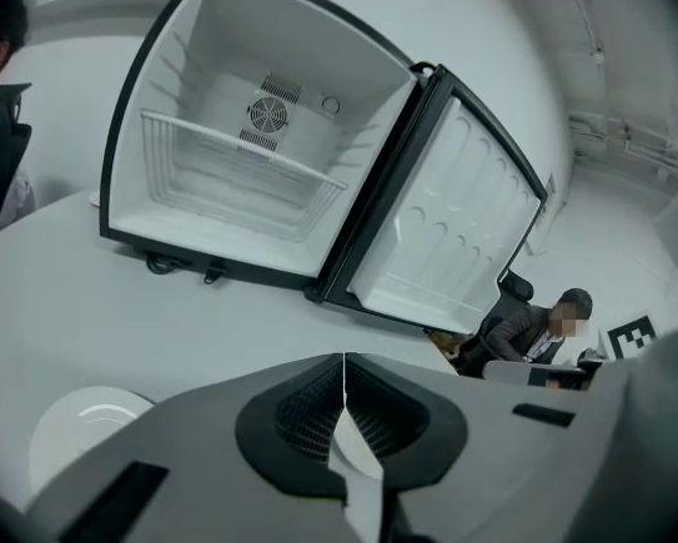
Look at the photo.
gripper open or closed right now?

The gripper is closed, with its fingertips touching.

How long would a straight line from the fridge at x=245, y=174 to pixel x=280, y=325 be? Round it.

14 inches.

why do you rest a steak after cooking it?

Resting lets the juices settle so less runs out when you cut it.

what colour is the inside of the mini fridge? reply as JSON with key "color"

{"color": "white"}

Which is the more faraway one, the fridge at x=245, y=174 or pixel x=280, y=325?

The fridge at x=245, y=174.

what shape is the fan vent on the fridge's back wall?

The fan vent is round.

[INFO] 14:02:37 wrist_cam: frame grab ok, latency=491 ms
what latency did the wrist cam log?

491 ms

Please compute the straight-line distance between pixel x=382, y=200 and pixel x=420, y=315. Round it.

9 inches.

